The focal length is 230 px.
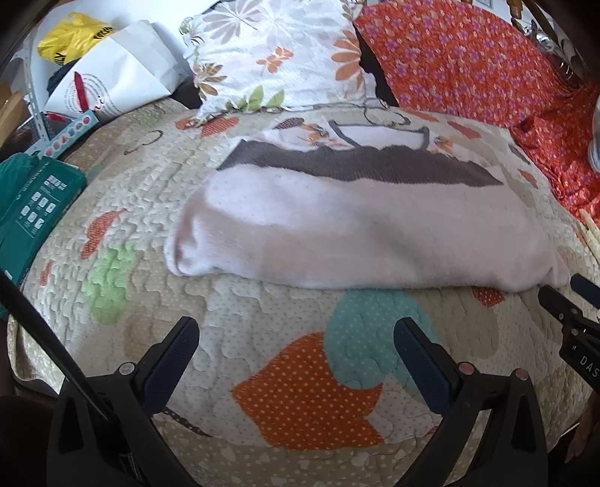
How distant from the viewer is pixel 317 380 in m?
0.129

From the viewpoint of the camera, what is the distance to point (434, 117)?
40.3cm

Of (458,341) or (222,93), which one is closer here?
(458,341)

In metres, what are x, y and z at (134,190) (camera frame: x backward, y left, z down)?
(-0.286, 0.253, -0.095)

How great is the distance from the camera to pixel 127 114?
45.9 cm

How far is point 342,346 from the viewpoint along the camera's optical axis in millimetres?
139

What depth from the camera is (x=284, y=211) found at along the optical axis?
0.192 metres

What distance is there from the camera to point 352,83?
0.391 m

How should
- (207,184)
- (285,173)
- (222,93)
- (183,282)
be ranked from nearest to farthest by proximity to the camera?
(183,282)
(285,173)
(207,184)
(222,93)

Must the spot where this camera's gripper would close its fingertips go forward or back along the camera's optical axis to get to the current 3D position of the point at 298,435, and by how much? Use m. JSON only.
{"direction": "back", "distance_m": 0.021}

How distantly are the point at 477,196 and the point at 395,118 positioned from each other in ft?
0.892

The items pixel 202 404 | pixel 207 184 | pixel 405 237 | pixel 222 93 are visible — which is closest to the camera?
pixel 202 404

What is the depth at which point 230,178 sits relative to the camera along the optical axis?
8.89 inches

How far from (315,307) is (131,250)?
0.202 m

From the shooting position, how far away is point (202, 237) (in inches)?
6.98

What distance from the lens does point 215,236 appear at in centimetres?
17.7

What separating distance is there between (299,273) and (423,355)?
0.106 m

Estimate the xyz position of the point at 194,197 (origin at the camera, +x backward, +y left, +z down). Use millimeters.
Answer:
(-214, 104, -55)

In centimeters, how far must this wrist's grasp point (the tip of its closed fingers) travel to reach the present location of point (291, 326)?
2.7

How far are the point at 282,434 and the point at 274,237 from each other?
0.144 meters

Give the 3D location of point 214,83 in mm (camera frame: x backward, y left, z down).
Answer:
(-402, 189, -386)

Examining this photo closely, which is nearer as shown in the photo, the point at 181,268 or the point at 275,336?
the point at 275,336

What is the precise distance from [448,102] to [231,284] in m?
0.685

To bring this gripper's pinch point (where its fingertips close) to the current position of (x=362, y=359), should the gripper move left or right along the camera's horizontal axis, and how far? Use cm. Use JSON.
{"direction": "right", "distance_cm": 4.2}

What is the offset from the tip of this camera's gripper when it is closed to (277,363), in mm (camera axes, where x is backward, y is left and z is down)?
(-7, 12, 38)

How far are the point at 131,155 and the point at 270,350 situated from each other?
19.43 inches

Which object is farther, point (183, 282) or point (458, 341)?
point (183, 282)
